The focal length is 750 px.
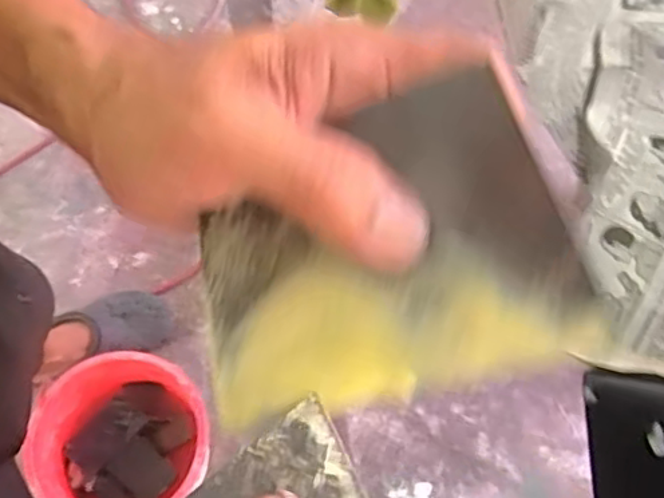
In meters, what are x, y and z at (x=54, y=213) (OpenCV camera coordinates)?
(-0.533, -0.068, 1.449)

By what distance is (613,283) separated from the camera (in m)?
0.32

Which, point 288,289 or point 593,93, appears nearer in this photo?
point 288,289

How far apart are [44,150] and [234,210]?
4.442 ft

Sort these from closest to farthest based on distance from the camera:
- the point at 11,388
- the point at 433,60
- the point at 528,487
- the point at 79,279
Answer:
1. the point at 433,60
2. the point at 11,388
3. the point at 528,487
4. the point at 79,279

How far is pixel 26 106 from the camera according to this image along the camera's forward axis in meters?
0.27

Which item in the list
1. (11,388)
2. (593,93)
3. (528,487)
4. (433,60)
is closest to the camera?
(433,60)

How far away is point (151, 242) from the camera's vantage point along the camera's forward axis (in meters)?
1.40

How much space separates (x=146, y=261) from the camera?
1398mm

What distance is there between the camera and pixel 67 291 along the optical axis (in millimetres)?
1384

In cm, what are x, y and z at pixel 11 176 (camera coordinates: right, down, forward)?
(-61.4, -14.0, 144.9)

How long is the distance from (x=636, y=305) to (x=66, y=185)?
131.1cm

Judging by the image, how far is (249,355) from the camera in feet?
0.77

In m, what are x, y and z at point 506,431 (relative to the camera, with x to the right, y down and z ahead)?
(0.297, 0.310, 1.273)

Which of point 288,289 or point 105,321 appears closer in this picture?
point 288,289

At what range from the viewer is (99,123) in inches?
8.77

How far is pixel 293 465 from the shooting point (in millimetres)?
221

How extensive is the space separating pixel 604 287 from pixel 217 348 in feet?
0.58

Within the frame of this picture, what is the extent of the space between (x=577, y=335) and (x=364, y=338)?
0.06 m

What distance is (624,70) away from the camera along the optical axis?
34.4cm

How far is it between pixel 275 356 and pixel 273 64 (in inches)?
3.43

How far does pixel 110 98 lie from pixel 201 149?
45 mm
